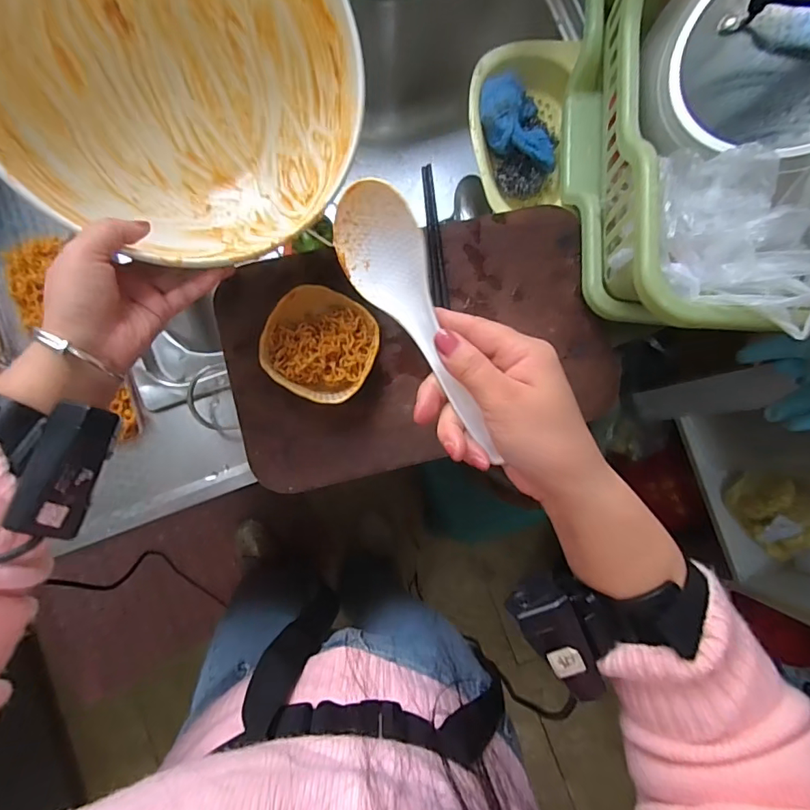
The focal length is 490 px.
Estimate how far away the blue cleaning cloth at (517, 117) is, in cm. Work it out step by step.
Opposite edges: (497, 74), (549, 174)
Real span ~ 12.2 cm
Span in pixels = sqrt((549 - 497)**2 + (174 - 74)**2) = 113 px
Depth = focal length * real span / span in pixels = 490 * 12.2 / 113 = 52.9 cm
